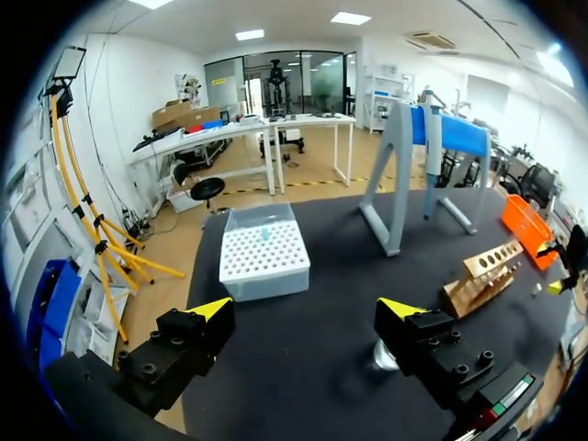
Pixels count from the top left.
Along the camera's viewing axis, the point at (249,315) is 27.2 centimetres out.
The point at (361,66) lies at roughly 325.2 centimetres from the camera.
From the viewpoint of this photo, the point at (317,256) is 35.8 centimetres away.
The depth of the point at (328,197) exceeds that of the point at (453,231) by 153.5 centimetres.
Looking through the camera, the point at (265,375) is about 20.3 centimetres away.
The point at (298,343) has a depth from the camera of 24.1 centimetres.
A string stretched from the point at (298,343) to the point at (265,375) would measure 6.6 centimetres.
